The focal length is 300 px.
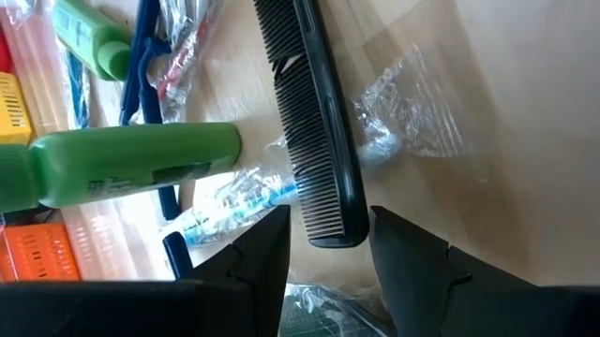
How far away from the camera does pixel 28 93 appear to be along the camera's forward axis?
0.38 m

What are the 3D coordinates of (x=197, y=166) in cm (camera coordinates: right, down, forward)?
(-4.7, -0.2, 13.7)

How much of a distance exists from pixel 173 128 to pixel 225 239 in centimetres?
7.1

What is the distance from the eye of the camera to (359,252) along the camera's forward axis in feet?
0.40

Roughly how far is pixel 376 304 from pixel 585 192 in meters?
0.08

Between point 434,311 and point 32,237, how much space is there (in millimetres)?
465

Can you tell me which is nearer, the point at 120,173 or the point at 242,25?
the point at 120,173

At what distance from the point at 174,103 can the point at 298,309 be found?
0.13 m

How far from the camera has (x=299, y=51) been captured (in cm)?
11.0

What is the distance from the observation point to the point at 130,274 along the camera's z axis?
0.27 metres

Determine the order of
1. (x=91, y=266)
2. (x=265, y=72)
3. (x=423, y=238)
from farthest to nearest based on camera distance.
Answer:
1. (x=91, y=266)
2. (x=265, y=72)
3. (x=423, y=238)

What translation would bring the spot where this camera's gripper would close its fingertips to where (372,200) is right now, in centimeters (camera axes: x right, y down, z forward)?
(1.7, -0.8, 0.5)

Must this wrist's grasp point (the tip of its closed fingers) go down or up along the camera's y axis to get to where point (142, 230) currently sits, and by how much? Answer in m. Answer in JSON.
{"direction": "down", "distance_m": 0.029}

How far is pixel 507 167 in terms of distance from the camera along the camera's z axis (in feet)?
0.29

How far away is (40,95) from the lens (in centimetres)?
35.1

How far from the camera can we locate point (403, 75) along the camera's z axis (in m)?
0.10

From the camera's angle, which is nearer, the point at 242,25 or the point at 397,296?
the point at 397,296

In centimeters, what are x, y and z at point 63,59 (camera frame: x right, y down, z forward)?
(-22.9, -10.8, 28.8)

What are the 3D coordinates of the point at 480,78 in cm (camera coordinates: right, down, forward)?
(5.2, -2.7, 8.8)

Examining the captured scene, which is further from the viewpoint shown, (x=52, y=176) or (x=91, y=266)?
(x=91, y=266)

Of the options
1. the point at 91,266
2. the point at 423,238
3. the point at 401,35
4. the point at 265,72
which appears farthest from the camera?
the point at 91,266

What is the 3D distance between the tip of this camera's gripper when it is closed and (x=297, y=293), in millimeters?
54

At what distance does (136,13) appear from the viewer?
19.5 cm

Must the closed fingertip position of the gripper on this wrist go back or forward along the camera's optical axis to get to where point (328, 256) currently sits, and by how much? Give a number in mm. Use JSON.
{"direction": "forward", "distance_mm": 23}

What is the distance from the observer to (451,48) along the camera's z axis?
91 mm

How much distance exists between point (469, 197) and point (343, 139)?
0.04m

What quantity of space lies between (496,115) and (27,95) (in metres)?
0.51
